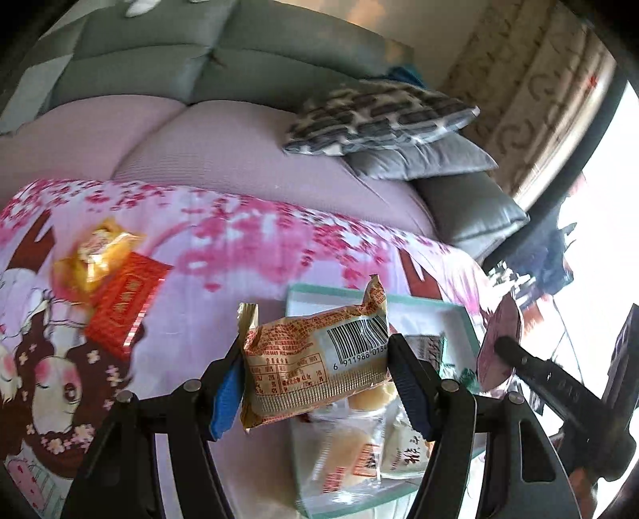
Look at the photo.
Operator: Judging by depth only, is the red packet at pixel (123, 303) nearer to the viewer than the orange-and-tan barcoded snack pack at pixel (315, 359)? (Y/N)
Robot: N
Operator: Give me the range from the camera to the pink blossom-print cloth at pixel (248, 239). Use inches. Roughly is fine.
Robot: Around 12 in.
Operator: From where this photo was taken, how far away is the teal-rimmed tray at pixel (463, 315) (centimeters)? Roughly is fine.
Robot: About 35 cm.
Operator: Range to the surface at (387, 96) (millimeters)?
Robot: Estimated at 412 mm.
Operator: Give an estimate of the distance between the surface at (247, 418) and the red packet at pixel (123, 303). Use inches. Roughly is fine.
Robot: The distance is about 7 in.
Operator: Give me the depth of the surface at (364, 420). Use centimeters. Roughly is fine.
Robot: It's about 19 cm away.
